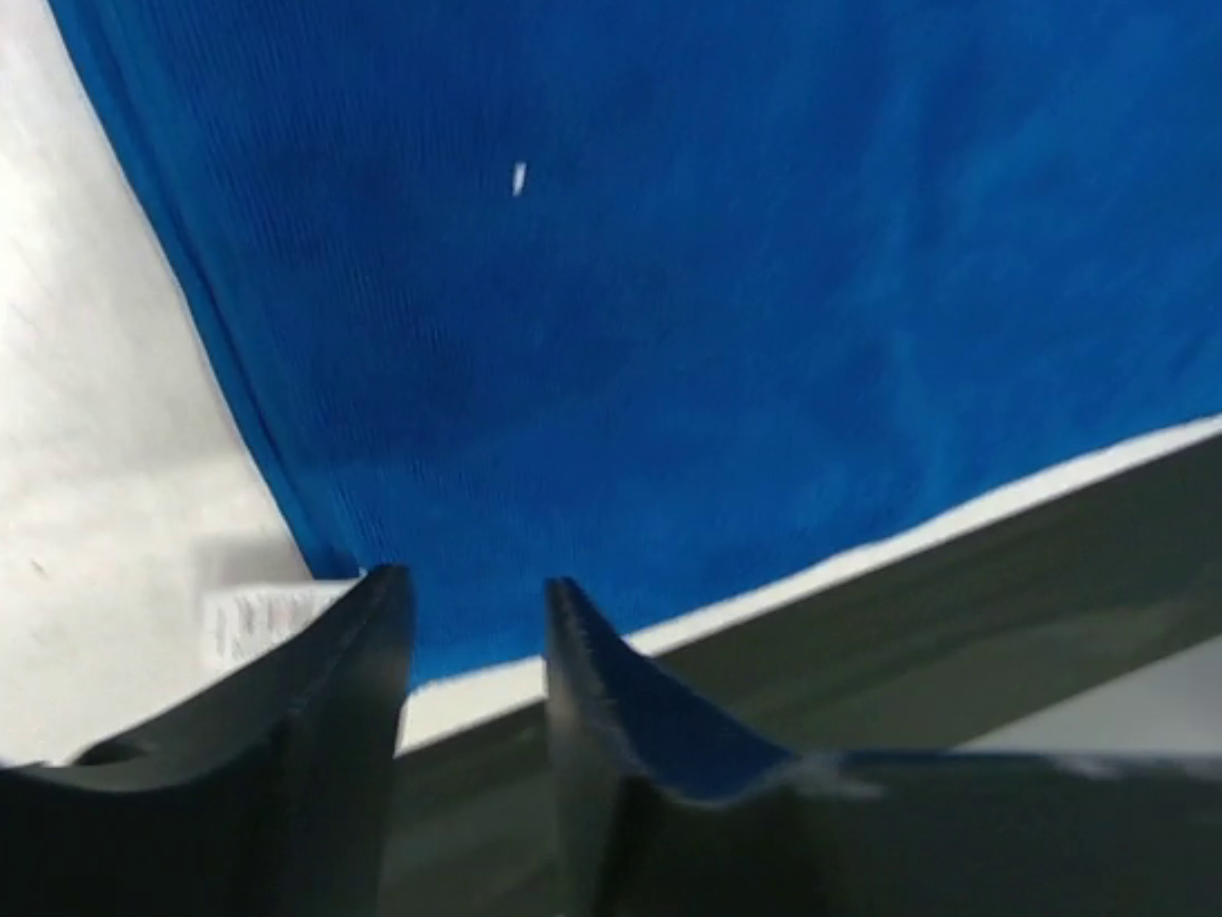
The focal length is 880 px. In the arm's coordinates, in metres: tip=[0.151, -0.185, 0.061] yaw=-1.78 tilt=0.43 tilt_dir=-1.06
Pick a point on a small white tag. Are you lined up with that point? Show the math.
Small white tag: pixel (248, 621)
Going straight down, the gripper lands at: (418, 468)
Offset right in the image ≈ -0.040 m
Offset up in the image ≈ -0.038 m
Image right, in the arm's axes = (cos(yaw), sin(yaw)) = (cos(-1.78), sin(-1.78)) = (-0.208, -0.978)
Image up, in the arm's axes = (-sin(yaw), cos(yaw)) = (0.978, -0.208)
Move = offset right · image right + offset up · image up = -0.040 · (-0.208, -0.978) + (-0.038) · (0.978, -0.208) = (-0.029, 0.047) m
Target = tip + move = (0.151, -0.185) + (-0.029, 0.047) = (0.122, -0.138) m
Length of the move = √((-0.029)² + 0.047²) = 0.055 m
Lined up (within 0.02 m)? 0.055 ≥ 0.02, so no
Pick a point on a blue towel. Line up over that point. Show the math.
Blue towel: pixel (654, 275)
Going straight down, the gripper lands at: (418, 468)
Offset right in the image ≈ 0.048 m
Offset up in the image ≈ 0.037 m
Image right, in the arm's axes = (cos(yaw), sin(yaw)) = (cos(-1.78), sin(-1.78)) = (-0.208, -0.978)
Image up, in the arm's axes = (-sin(yaw), cos(yaw)) = (0.978, -0.208)
Move = offset right · image right + offset up · image up = 0.048 · (-0.208, -0.978) + 0.037 · (0.978, -0.208) = (0.026, -0.055) m
Target = tip + move = (0.151, -0.185) + (0.026, -0.055) = (0.177, -0.240) m
Length of the move = √(0.026² + (-0.055)²) = 0.061 m
Already lined up (within 0.02 m)? 0.061 ≥ 0.02, so no
